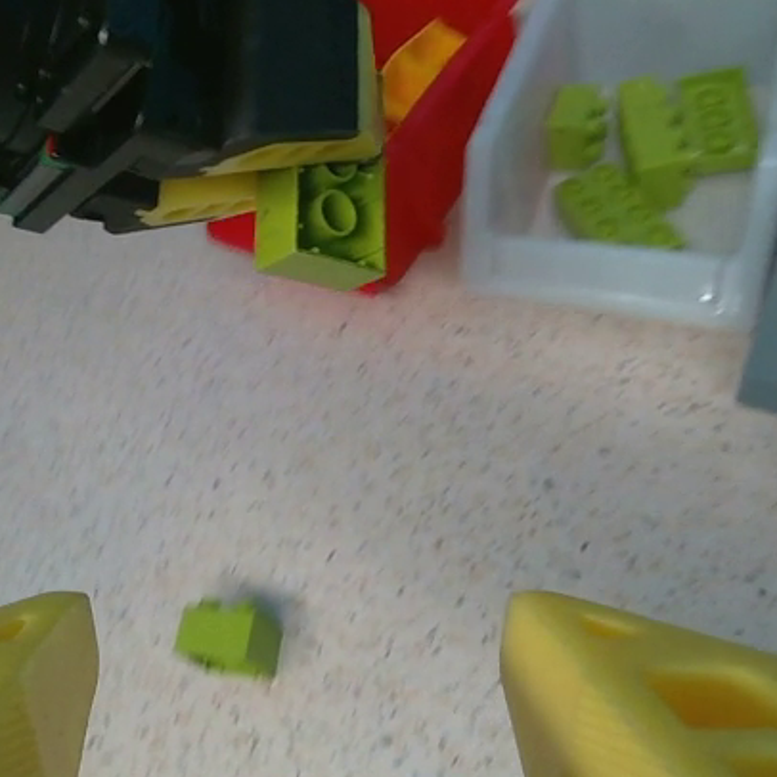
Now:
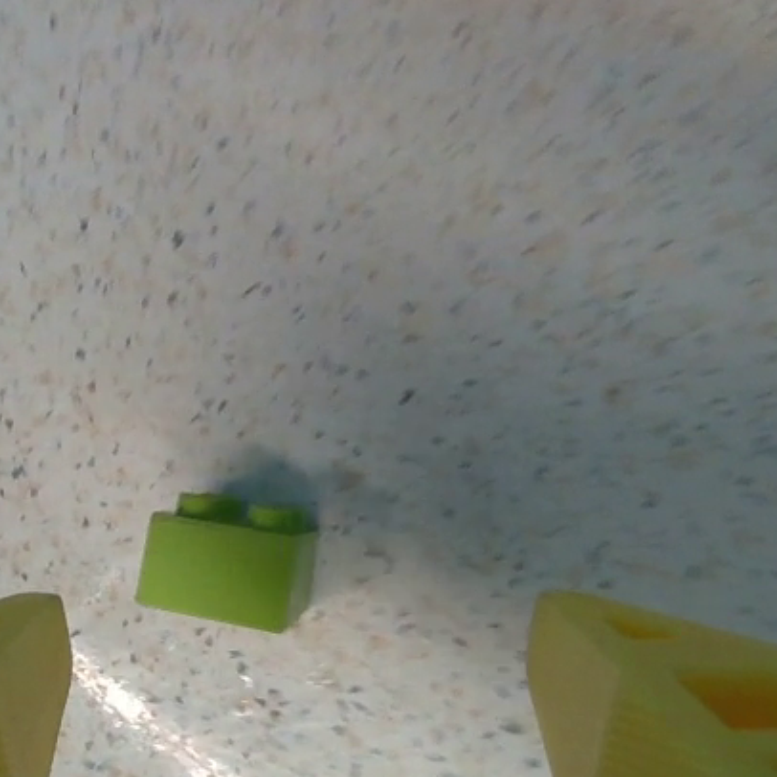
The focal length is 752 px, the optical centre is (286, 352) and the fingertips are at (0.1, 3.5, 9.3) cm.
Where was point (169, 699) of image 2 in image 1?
[194, 744]
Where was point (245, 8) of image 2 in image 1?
[256, 367]
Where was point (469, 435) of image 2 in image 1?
[363, 573]
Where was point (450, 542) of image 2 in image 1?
[352, 634]
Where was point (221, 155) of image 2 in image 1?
[240, 439]
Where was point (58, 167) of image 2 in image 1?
[157, 453]
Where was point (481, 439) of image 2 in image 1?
[369, 574]
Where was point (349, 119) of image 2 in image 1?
[305, 416]
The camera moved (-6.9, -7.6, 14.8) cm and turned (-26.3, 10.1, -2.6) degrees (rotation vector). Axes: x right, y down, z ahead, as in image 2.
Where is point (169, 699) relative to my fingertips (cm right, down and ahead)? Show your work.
Same point in image 1: (194, 744)
Lens distortion: small
Corrected for the turn = (194, 744) rotated by (26.3, -10.1, 2.6) degrees = (63, 367)
Disparity in y = 367 - 699 = -332 px
Pixels from centre = 367 - 352 = 15 px
Depth = (focal length × move down - pixels from centre × move ahead) / disparity = (752 × (-7.6) - 15 × 14.8) / (-332) = (-5715.2 - 222) / (-332) = -5937.2 / (-332) = 17.9 cm
Right of the camera = (x - centre x) × depth / focal length = (169 - 286) × 17.9 / 752 = -2.8 cm
Down from the camera = (y - centre y) × depth / focal length = (699 - 352) × 17.9 / 752 = 8.3 cm
From the fingertips = (right, down, depth) - fingertips = (-2.8, 8.3, 17.9) - (0.1, 3.5, 9.3) = (-2.9, 4.8, 8.6) cm
If I closed now, would that point be between the fingertips? no
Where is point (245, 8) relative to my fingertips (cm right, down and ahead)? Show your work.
Same point in image 1: (256, 367)
Lens distortion: small
Corrected for the turn = (256, 367) rotated by (26.3, -10.1, 2.6) degrees = (116, -11)
Disparity in x = 116 - 245 = -129 px
Pixels from centre = 116 - 286 = -170 px
Depth = (focal length × move right - pixels from centre × move ahead) / disparity = (752 × (-6.9) - (-170) × 14.8) / (-129) = (-5188.8 - (-2516)) / (-129) = -2672.8 / (-129) = 20.7 cm
Right of the camera = (x - centre x) × depth / focal length = (245 - 286) × 20.7 / 752 = -1.1 cm
Down from the camera = (y - centre y) × depth / focal length = (8 - 352) × 20.7 / 752 = -9.5 cm
From the fingertips = (right, down, depth) - fingertips = (-1.1, -9.5, 20.7) - (0.1, 3.5, 9.3) = (-1.2, -13.0, 11.4) cm
If I closed now, would that point be between the fingertips? no
